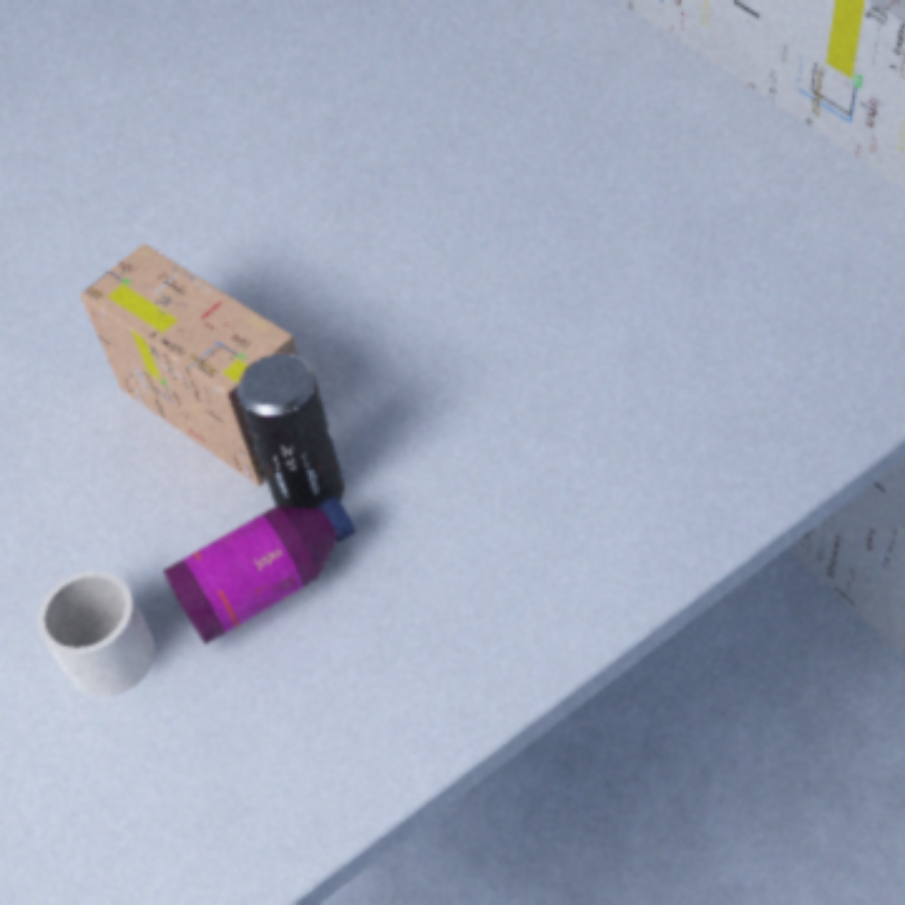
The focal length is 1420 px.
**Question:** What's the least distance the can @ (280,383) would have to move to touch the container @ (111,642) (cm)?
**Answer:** 13cm

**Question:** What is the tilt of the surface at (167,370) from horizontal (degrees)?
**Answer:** 89 deg

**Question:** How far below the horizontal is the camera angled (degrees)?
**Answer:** 53 deg

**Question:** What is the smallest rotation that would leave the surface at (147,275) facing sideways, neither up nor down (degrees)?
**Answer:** 90 deg

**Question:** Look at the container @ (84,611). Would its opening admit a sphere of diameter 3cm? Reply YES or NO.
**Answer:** YES

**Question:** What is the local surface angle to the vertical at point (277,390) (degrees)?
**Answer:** 89 deg

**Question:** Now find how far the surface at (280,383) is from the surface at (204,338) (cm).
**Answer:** 9cm

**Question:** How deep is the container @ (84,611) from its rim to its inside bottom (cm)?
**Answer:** 6cm

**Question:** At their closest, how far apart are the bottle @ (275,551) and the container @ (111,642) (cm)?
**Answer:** 3cm

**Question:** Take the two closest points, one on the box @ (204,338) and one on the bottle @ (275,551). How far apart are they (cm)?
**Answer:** 5cm

